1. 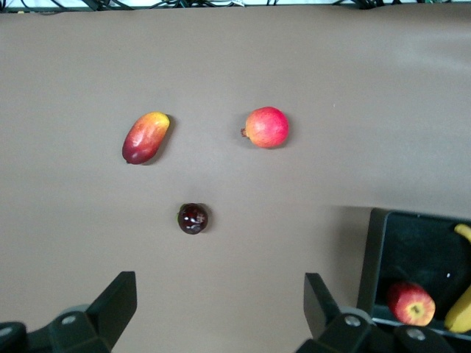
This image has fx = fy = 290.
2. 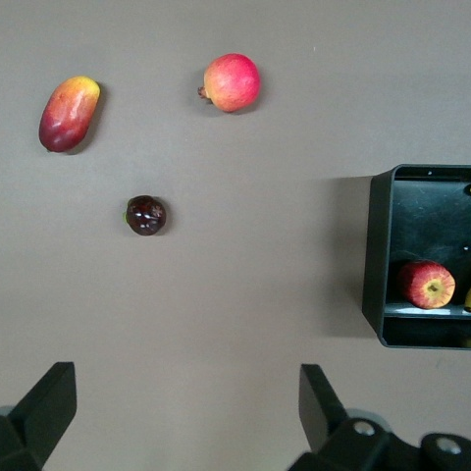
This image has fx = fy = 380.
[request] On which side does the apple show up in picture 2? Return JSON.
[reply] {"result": "right"}
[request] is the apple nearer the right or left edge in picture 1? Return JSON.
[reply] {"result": "right"}
